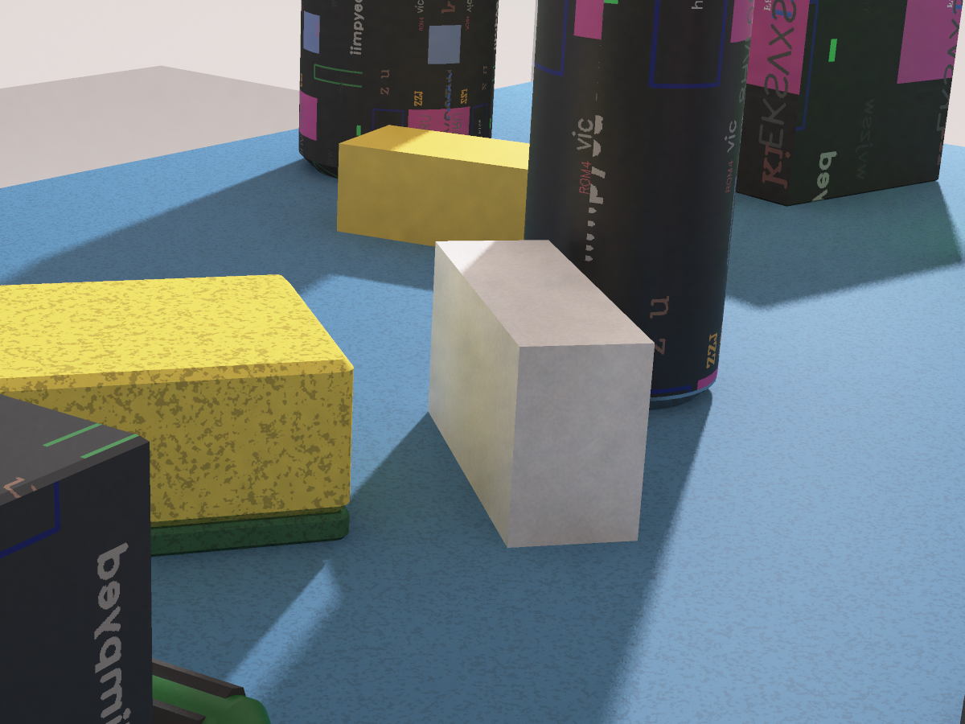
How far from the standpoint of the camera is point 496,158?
576 millimetres

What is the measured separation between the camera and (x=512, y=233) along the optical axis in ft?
1.870

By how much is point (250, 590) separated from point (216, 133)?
201.52 inches

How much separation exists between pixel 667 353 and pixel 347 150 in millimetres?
190

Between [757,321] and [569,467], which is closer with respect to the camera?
[569,467]

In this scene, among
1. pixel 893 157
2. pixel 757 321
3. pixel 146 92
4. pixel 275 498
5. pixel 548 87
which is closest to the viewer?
pixel 275 498

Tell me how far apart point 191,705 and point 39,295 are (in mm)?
149

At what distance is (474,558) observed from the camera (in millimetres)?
352

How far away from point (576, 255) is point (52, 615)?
25.0cm

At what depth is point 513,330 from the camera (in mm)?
354

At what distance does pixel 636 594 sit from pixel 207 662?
86mm

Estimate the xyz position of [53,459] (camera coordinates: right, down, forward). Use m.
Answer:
(-0.048, 0.011, 0.193)

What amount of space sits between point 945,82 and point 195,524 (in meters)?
0.460

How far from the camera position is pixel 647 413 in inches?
13.99

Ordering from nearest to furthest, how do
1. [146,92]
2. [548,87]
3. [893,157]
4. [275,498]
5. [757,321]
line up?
[275,498] < [548,87] < [757,321] < [893,157] < [146,92]

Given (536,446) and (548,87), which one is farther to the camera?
(548,87)

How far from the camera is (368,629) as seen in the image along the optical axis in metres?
0.321

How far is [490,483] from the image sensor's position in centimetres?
37.1

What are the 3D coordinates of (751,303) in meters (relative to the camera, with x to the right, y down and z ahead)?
(0.083, -0.018, 0.537)

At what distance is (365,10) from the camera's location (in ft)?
2.094

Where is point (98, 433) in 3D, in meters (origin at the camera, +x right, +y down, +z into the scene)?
(-0.044, 0.008, 0.201)

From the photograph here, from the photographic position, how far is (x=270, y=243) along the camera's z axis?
1.888 ft

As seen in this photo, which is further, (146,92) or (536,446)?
(146,92)
